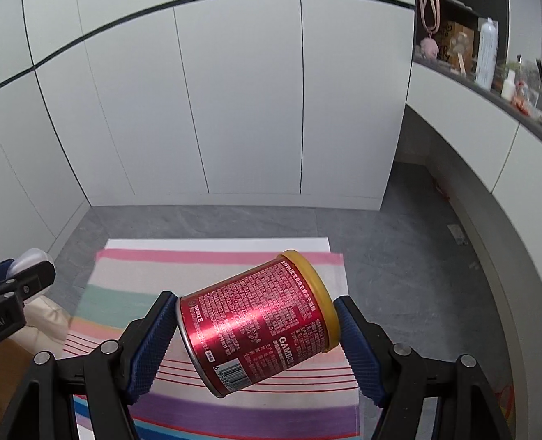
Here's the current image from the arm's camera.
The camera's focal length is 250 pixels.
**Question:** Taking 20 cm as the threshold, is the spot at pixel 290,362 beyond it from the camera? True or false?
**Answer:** False.

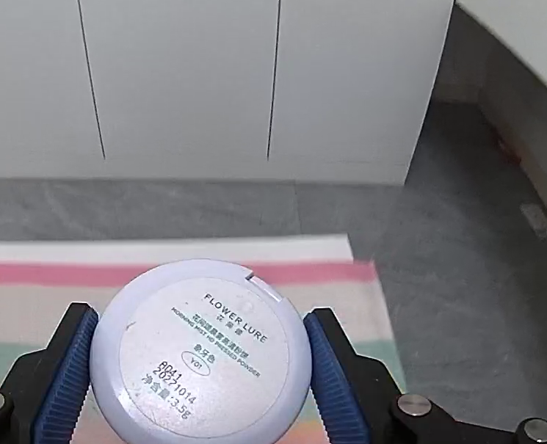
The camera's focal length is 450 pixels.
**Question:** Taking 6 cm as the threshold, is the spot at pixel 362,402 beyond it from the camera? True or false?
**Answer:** True.

